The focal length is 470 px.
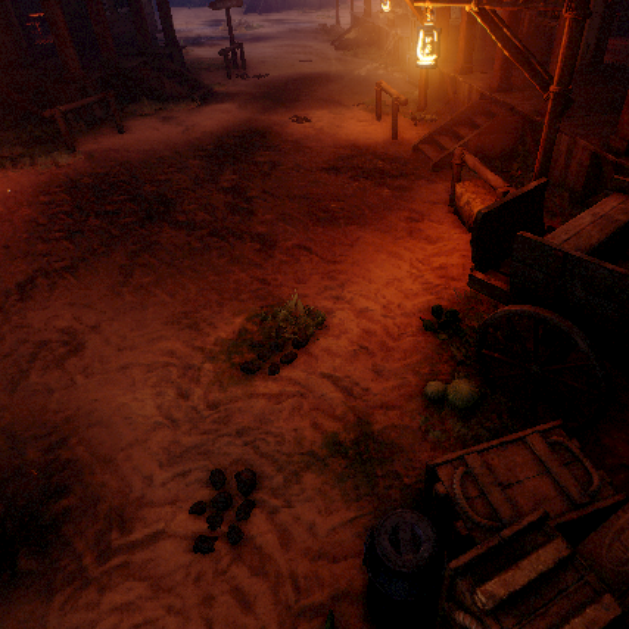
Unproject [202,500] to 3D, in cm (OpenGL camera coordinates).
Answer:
(-83, -141, -374)

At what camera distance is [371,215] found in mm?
7417

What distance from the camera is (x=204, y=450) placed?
4.12 meters

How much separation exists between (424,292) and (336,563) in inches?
131

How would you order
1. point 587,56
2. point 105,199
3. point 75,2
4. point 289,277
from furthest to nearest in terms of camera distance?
point 75,2, point 587,56, point 105,199, point 289,277

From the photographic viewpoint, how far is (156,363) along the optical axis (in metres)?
5.03

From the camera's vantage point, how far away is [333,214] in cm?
752

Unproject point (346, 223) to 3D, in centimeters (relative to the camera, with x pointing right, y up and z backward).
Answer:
(53, 143, -726)

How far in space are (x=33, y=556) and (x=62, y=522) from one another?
10.2 inches

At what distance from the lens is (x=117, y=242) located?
7.23m

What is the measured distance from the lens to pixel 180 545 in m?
3.49

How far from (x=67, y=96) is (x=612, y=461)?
13.6 m

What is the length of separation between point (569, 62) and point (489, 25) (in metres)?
0.88

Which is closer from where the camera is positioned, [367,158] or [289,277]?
[289,277]

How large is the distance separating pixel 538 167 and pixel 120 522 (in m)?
5.02

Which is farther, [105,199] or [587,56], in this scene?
[587,56]

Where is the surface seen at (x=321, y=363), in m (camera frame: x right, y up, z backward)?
(0.10, -0.49, -4.83)

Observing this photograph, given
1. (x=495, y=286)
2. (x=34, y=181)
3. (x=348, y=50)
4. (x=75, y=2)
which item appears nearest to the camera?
(x=495, y=286)

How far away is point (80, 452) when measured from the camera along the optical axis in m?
4.20

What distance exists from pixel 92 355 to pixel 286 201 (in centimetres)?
410

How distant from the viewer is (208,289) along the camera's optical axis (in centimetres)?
606

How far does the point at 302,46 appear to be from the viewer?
71.2ft
